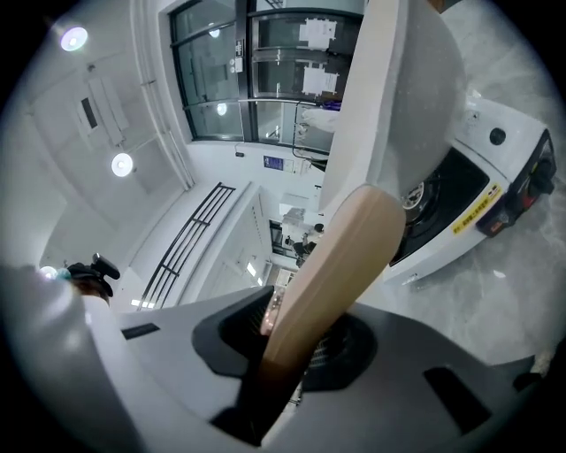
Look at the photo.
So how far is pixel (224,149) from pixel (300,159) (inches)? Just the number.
72.0
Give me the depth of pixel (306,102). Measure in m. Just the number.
1.799
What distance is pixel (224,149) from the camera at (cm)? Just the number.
274.8
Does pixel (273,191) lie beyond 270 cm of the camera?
yes
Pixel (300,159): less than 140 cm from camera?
no
